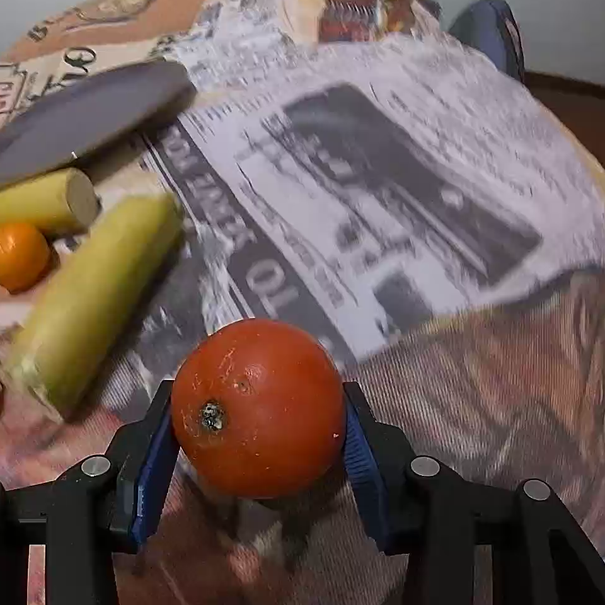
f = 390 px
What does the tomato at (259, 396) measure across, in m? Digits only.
0.044

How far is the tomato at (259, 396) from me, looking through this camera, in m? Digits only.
0.087

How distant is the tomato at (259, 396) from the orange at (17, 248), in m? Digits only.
0.157

